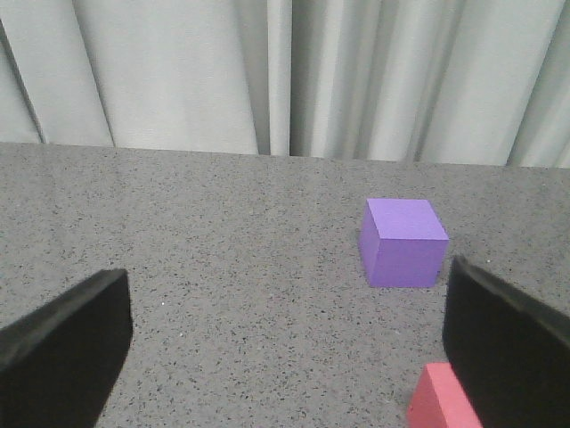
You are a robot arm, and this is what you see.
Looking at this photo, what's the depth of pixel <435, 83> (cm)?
60.5 cm
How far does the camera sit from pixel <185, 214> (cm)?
48.7 cm
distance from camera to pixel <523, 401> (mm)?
73 mm
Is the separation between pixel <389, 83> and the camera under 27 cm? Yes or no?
No
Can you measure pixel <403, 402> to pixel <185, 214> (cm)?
28.9 cm
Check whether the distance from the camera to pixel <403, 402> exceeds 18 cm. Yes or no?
Yes
